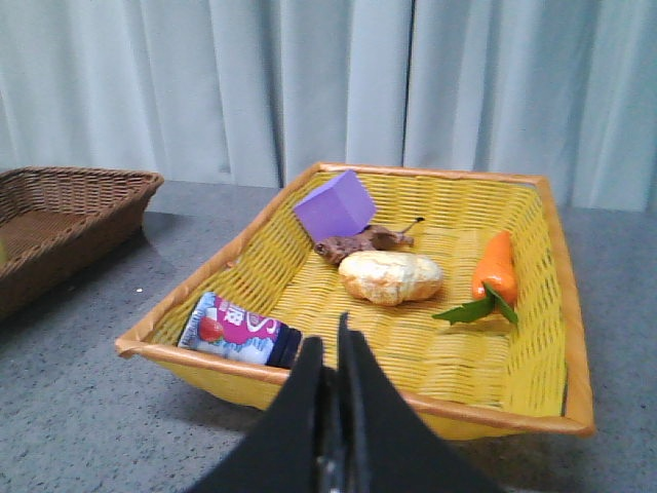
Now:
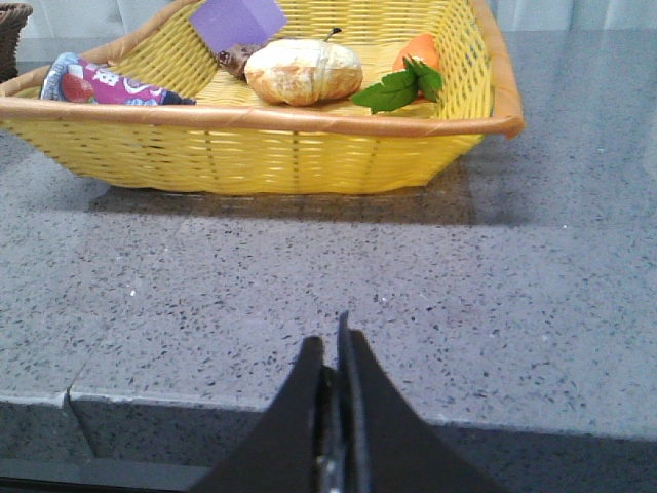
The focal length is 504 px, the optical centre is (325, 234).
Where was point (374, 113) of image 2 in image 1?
[452, 324]
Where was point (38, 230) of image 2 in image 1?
[162, 445]
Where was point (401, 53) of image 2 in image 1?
[479, 268]
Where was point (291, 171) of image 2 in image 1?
hidden
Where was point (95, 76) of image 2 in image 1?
[226, 317]
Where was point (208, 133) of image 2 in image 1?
hidden
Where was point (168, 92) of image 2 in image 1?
[281, 327]
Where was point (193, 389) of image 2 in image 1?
out of view
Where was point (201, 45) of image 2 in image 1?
[301, 229]
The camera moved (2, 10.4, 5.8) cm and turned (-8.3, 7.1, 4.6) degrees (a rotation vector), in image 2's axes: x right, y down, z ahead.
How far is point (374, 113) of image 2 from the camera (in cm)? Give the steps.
Match in image 1: (452, 324)
Lens distortion: small
With the camera's turn undone = (452, 324) rotated by (8.3, -7.1, -4.6) degrees = (390, 241)
Shift in y = 241 - 113 = 128 px
Pixels from centre = 241 - 234 = 7 px
Depth = (focal length * move down - pixels from centre * move ahead) / shift = (504 * 10.4 - 7 * 5.8) / 128 = (5241.6 - 40.6) / 128 = 5201 / 128 = 40.6 cm
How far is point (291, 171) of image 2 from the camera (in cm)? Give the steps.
Match in image 1: hidden, so can't triangulate
Estimated depth: about 28.1 cm
